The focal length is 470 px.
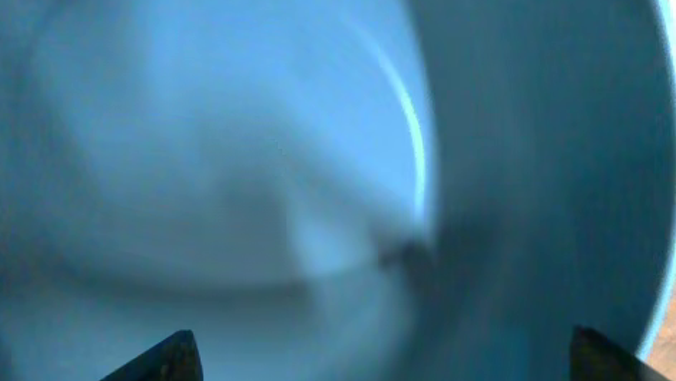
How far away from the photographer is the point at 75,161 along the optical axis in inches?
5.33

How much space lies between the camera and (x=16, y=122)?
0.433 ft

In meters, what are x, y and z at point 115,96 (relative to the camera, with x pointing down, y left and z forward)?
(-0.025, 0.059, 0.129)

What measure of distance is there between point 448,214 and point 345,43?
5.2cm

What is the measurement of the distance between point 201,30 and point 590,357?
11.3 centimetres

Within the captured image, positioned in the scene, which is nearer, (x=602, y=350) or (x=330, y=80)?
(x=602, y=350)

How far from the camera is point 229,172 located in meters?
0.132

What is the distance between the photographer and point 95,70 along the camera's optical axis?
127mm

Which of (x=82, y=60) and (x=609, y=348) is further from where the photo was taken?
(x=82, y=60)

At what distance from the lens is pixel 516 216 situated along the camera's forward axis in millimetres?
113

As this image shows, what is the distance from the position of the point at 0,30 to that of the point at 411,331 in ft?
0.445

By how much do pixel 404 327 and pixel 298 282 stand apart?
34 mm

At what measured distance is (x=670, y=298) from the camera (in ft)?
0.424

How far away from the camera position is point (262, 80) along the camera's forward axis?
12.2cm

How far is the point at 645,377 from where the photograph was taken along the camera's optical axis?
6.9 cm

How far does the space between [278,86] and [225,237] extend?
0.153ft

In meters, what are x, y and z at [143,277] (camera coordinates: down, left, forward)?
(0.026, 0.057, 0.143)

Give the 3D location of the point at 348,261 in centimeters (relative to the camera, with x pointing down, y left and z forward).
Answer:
(2.1, -0.3, 13.6)

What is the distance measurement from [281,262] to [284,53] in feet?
0.195

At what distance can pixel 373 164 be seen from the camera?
126mm
